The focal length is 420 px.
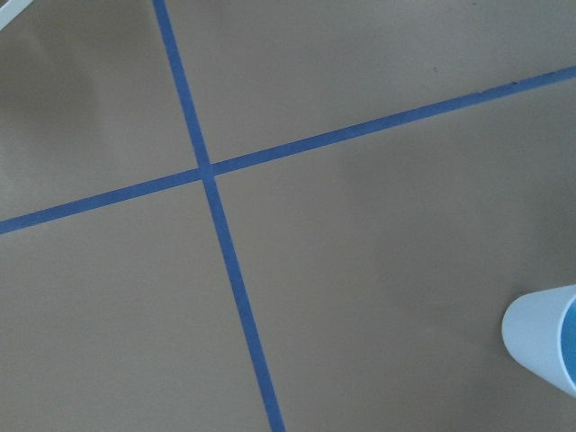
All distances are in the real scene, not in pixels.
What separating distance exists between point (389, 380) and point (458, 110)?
8.68 inches

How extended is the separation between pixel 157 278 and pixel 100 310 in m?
0.05

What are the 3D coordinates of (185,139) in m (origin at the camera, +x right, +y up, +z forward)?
(-0.082, 0.063, 0.334)

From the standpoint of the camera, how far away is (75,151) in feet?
1.08

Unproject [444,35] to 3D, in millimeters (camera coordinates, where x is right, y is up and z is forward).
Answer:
(131, 154, 351)

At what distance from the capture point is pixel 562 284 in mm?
324

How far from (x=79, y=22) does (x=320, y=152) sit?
0.23m

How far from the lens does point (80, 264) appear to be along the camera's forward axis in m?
0.32

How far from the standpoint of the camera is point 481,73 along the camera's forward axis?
1.138 ft

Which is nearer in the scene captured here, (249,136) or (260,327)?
(260,327)

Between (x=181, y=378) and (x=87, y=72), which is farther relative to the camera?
(x=87, y=72)

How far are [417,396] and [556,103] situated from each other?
0.26 m

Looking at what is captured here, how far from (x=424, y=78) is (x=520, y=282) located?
179 millimetres

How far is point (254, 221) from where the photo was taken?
1.067 feet

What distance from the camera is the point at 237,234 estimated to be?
324mm

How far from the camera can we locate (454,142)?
13.30 inches

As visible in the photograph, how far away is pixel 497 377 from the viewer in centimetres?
31.3

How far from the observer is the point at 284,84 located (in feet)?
1.12

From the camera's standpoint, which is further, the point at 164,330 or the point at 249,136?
the point at 249,136

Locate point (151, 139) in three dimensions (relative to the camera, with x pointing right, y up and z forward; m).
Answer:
(-0.109, 0.063, 0.333)

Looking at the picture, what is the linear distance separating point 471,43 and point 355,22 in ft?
0.32
